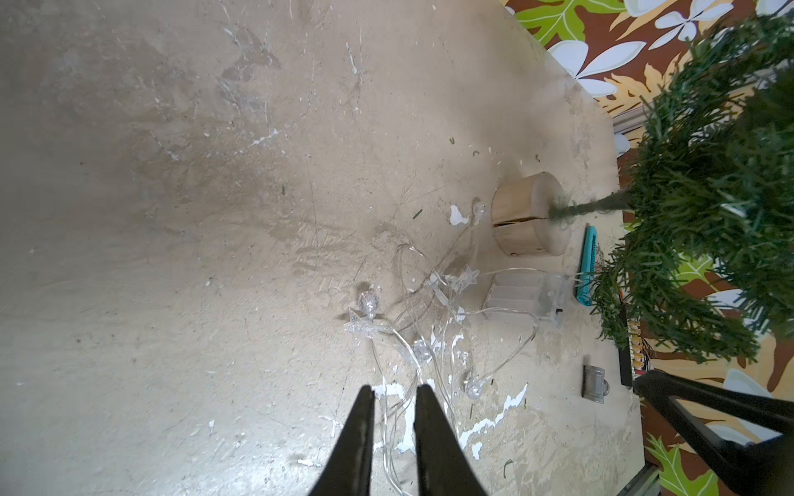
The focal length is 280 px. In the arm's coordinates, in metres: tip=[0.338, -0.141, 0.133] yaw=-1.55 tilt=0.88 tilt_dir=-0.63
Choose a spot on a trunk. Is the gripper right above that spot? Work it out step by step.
Trunk: pixel (618, 200)
Going straight down, the gripper lands at: (292, 351)
Error right in the picture ≈ 0.274 m
Error up in the picture ≈ 0.123 m
Picture right, in the arm's axes = (cos(yaw), sin(yaw)) = (cos(-1.55), sin(-1.55)) = (0.021, -1.000)
Picture up, in the arm's axes = (-sin(yaw), cos(yaw)) = (1.000, 0.021)
Move = error right × picture right + error up × picture up = 0.274 × (0.021, -1.000) + 0.123 × (1.000, 0.021) = (0.129, -0.271) m
Target = tip + move = (0.338, -0.141) + (0.129, -0.271) = (0.467, -0.412) m
Length of the move = √(0.129² + (-0.271)²) = 0.300 m
Lined up (within 0.02 m)? 0.300 ≥ 0.02, so no
